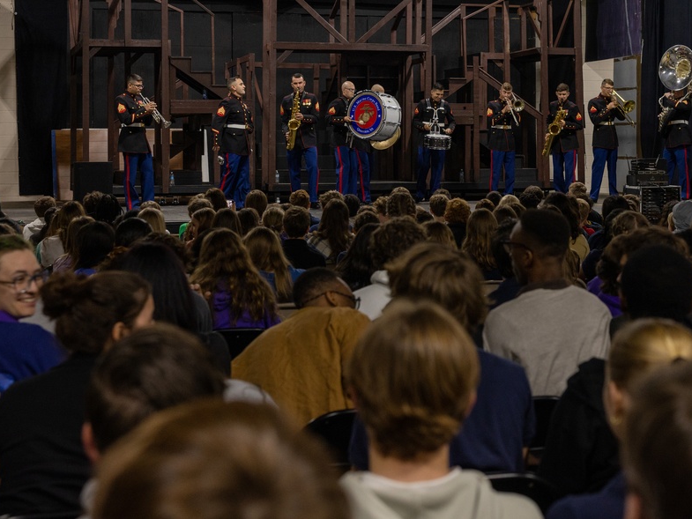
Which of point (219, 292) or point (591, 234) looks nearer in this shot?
point (219, 292)

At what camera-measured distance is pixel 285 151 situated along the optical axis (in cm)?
1616

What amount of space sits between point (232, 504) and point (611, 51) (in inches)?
608

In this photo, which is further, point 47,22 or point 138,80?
point 47,22

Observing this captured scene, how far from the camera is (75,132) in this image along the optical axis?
46.3ft

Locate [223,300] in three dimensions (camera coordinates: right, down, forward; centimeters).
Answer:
(-47, 16, 427)

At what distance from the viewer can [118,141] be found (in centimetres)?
1260

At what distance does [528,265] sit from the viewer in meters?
3.48

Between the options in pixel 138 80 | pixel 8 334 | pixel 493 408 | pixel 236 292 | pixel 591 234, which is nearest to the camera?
pixel 493 408

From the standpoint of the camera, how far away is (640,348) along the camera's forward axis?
185 cm

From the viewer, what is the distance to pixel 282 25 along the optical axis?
1616cm

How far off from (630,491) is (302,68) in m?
14.9

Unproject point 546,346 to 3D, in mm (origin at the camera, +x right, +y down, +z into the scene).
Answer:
(558, 242, 3062)

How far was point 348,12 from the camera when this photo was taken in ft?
47.5

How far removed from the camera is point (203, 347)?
1.72 meters

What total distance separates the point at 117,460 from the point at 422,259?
6.06 ft

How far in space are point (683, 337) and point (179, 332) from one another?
86cm

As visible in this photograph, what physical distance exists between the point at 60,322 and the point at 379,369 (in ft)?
2.90

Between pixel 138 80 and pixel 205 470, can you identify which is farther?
pixel 138 80

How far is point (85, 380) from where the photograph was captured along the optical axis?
7.18ft

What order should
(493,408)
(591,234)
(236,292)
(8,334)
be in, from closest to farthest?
1. (493,408)
2. (8,334)
3. (236,292)
4. (591,234)

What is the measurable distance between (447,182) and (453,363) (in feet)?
45.2

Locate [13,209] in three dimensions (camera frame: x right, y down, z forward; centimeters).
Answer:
(-420, -64, 1408)
